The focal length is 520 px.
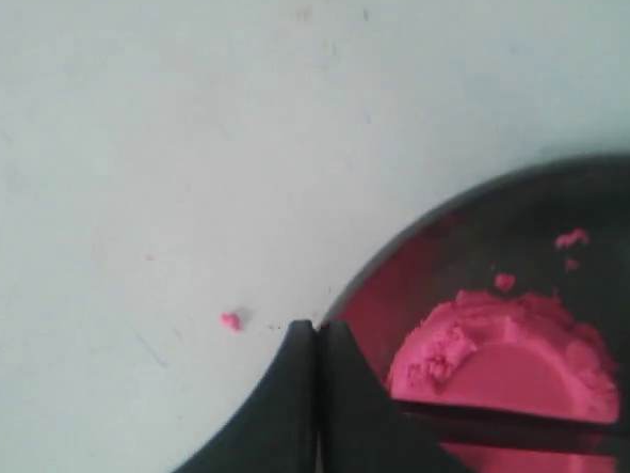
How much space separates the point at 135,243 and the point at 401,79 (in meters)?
0.129

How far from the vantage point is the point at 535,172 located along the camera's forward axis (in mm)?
203

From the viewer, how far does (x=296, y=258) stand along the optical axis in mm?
208

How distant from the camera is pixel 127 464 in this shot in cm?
19.7

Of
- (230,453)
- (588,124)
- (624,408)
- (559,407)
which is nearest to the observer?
(230,453)

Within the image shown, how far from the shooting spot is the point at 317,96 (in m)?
0.220

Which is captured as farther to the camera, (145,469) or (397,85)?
(397,85)

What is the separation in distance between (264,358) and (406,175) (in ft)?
0.299

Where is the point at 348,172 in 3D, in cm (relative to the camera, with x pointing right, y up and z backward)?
(1.4, 2.6, -21.4)

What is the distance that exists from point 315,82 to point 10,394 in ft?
0.565

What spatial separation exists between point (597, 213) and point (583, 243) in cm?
1.3

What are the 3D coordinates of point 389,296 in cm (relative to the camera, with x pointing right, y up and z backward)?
(2.8, -2.2, -19.8)

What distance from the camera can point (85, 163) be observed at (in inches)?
8.65

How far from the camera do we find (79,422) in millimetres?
201

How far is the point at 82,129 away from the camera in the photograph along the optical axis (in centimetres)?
22.2

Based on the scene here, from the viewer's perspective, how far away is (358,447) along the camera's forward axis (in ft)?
0.233

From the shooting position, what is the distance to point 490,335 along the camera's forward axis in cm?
16.6

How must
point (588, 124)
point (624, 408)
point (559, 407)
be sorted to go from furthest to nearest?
point (588, 124) → point (624, 408) → point (559, 407)

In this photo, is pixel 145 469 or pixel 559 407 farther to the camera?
pixel 145 469

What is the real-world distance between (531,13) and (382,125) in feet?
0.263

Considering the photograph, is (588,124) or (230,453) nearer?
(230,453)

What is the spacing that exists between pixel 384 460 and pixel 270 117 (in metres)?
0.173

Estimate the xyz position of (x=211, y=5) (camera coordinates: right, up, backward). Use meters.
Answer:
(-0.046, 0.102, -0.230)
